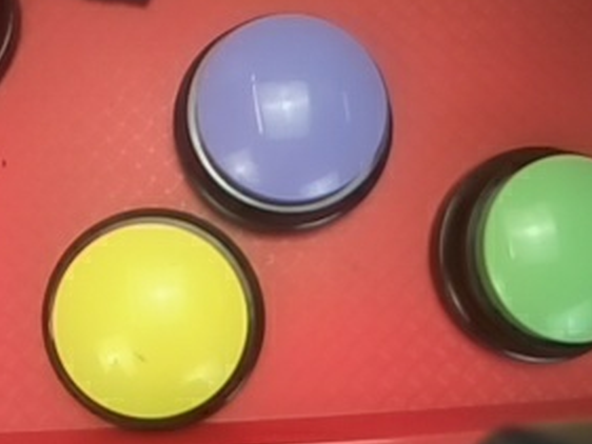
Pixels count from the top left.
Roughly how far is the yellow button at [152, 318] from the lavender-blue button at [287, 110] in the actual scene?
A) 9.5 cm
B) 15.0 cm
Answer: A) 9.5 cm
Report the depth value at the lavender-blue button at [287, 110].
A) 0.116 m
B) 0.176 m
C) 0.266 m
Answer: C) 0.266 m
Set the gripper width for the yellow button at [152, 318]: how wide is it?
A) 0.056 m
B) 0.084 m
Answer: B) 0.084 m
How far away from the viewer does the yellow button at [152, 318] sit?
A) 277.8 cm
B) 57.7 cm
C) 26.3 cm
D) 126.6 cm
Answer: C) 26.3 cm
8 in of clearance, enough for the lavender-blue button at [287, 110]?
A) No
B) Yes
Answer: B) Yes
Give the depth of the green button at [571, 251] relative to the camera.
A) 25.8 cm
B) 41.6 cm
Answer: A) 25.8 cm
